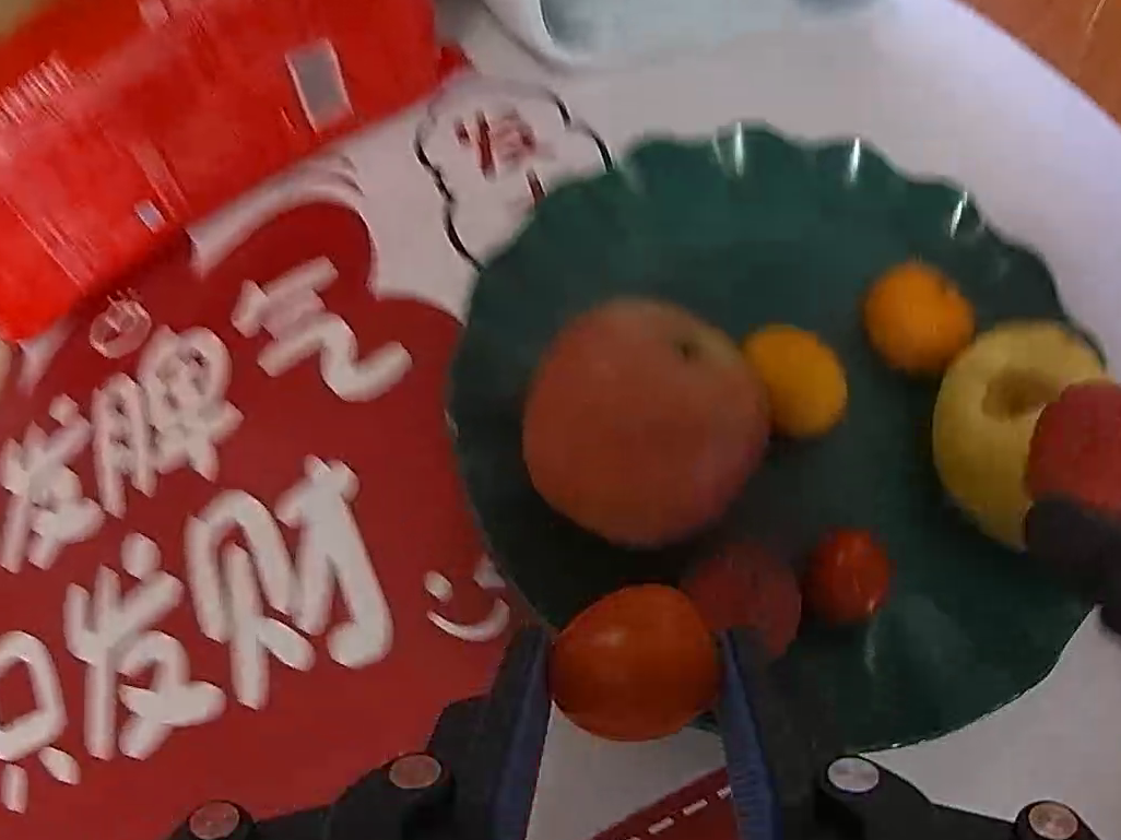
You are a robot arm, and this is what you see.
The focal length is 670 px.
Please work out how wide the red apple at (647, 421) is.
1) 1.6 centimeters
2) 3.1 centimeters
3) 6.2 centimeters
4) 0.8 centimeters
3
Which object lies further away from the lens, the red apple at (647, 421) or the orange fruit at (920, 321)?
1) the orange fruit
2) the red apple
1
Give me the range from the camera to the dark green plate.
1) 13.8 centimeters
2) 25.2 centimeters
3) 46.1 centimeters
2
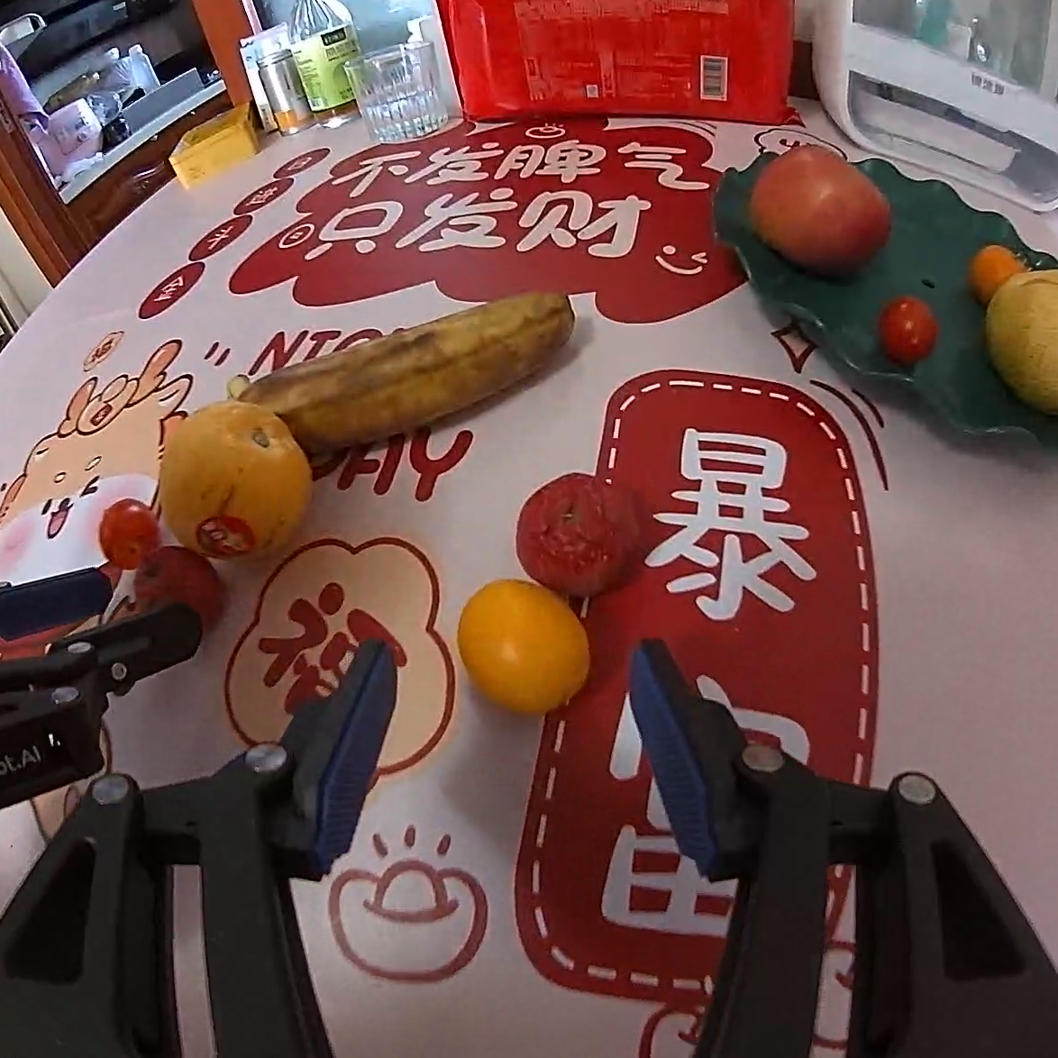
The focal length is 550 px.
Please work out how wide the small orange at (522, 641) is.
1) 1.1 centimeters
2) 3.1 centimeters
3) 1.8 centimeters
2
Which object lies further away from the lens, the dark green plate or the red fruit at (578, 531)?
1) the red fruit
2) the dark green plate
2
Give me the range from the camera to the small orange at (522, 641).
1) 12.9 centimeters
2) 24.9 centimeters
1
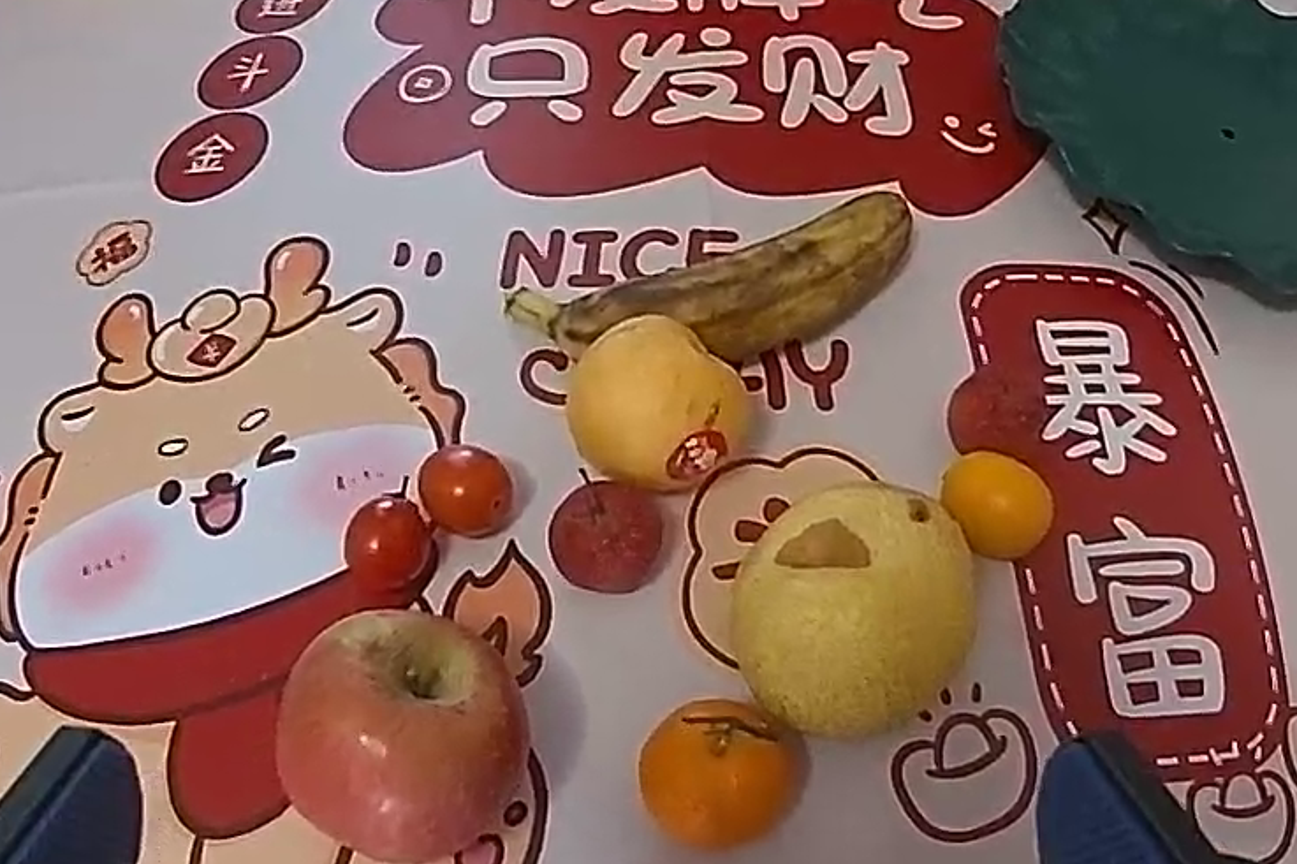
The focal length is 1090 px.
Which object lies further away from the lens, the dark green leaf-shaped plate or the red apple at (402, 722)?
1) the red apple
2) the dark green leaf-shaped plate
2
